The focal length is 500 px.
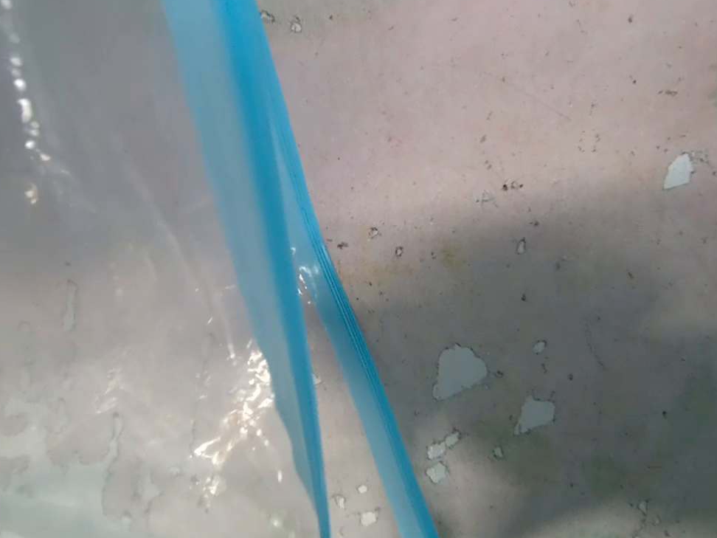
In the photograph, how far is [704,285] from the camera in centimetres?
19.2

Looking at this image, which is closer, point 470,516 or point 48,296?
point 48,296

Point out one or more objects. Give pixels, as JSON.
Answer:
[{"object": "light-blue zipper", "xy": [240, 108]}]

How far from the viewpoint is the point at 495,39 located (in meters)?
0.163

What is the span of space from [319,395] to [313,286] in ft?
0.122

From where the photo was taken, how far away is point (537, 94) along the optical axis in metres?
0.169

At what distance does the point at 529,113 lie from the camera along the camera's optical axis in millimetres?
169

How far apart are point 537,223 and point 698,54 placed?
0.073 meters

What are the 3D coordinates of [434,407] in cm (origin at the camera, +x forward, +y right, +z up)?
(18.3, 2.7, -4.8)

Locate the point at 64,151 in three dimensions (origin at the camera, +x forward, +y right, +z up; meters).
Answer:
(0.146, -0.091, 0.033)

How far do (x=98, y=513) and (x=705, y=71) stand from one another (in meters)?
0.252

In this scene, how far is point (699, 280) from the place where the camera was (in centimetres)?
19.1

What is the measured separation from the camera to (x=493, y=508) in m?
0.195

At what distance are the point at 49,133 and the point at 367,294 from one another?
11.1cm

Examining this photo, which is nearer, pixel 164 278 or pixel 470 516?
pixel 164 278

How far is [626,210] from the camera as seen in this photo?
181mm

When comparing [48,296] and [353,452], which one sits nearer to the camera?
[48,296]

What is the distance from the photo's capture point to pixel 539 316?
0.184 metres
